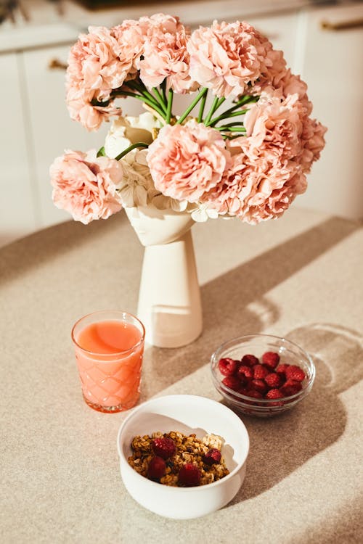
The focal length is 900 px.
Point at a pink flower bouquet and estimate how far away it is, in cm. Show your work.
Position in the image: (192, 140)
Opposite edges: (70, 114), (324, 131)
Apparent size = √((324 − 70)² + (131 − 114)²) = 255 px
True size ≈ 27.1 cm
Depth = focal length × true size / apparent size = 900 × 27.1 / 255 = 95.6 cm
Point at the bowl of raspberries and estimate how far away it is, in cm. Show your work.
Position in the image: (262, 373)
Opposite edges: (210, 368), (313, 378)
Apparent size = √((313 − 210)² + (378 − 368)²) = 103 px
True size ≈ 11.7 cm
Depth = focal length × true size / apparent size = 900 × 11.7 / 103 = 102.2 cm
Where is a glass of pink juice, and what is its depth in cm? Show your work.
Position in the image: (109, 359)
Opposite edges: (107, 311), (112, 411)
Apparent size = √((112 − 107)² + (411 − 311)²) = 100 px
True size ≈ 11.4 cm
Depth = focal length × true size / apparent size = 900 × 11.4 / 100 = 102.6 cm
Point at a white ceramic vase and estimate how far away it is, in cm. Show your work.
Position in the image: (167, 277)
Opposite edges: (157, 209), (176, 347)
Apparent size = √((176 − 157)² + (347 − 209)²) = 139 px
True size ≈ 16.9 cm
Depth = focal length × true size / apparent size = 900 × 16.9 / 139 = 109.4 cm
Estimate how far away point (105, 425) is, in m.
1.01
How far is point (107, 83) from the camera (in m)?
0.97
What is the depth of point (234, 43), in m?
0.93
